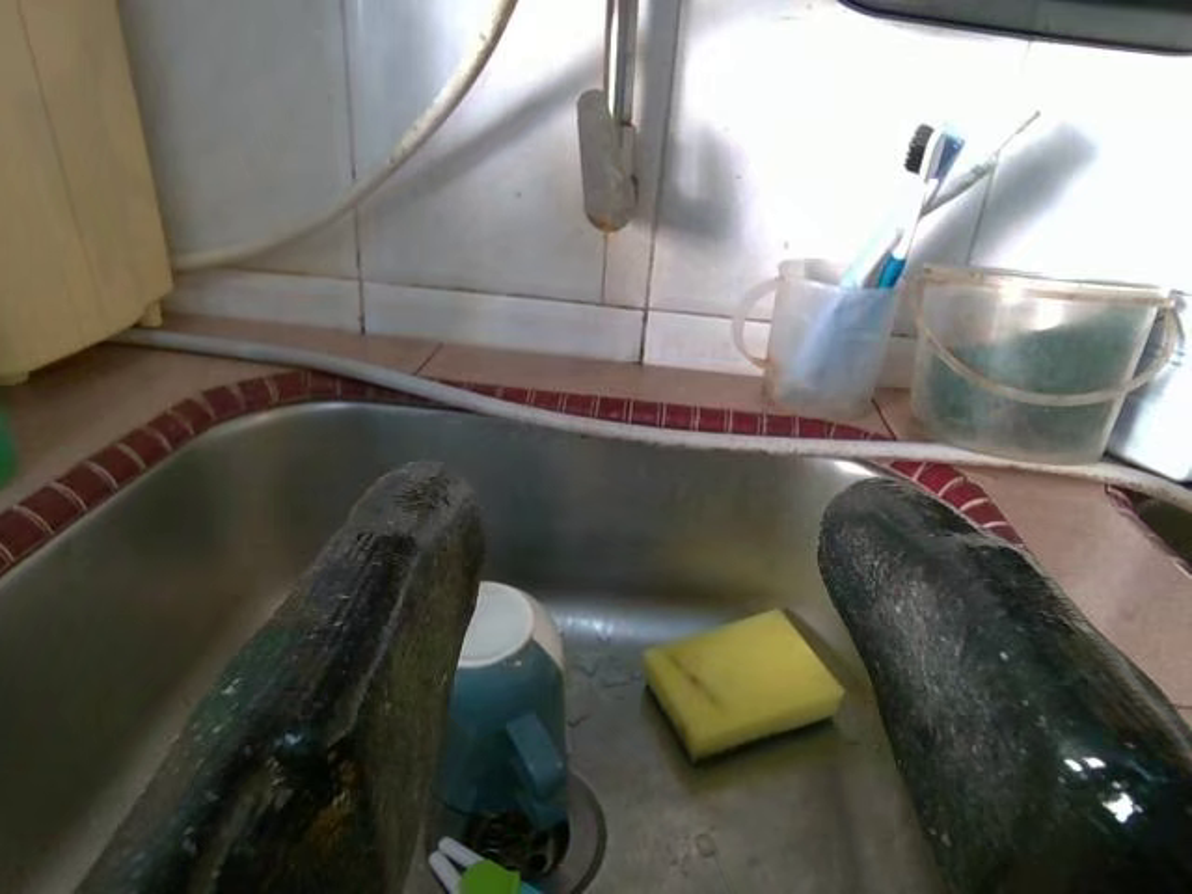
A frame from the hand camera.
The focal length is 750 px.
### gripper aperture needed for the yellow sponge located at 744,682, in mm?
97 millimeters

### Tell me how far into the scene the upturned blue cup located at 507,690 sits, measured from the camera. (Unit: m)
0.334 meters

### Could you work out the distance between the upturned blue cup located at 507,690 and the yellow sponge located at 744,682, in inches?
6.1 inches

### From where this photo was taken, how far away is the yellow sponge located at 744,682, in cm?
42.5 centimeters

